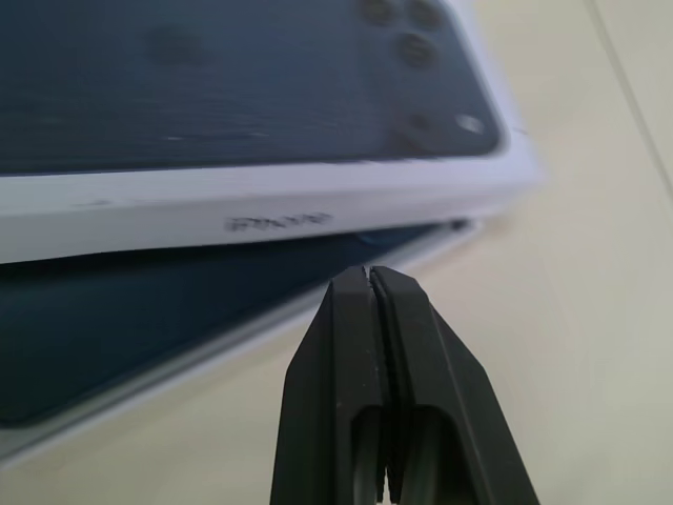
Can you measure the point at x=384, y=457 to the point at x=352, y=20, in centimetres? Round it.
~11 cm
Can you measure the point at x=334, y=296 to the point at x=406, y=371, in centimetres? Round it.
~2 cm
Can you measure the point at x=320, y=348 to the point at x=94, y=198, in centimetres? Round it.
~6 cm
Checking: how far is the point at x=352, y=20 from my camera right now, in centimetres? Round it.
The camera is 12 cm from the point at x=352, y=20.
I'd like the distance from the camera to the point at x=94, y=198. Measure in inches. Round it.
Roughly 3 in from the viewpoint.
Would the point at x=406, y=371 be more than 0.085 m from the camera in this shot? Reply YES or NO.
NO
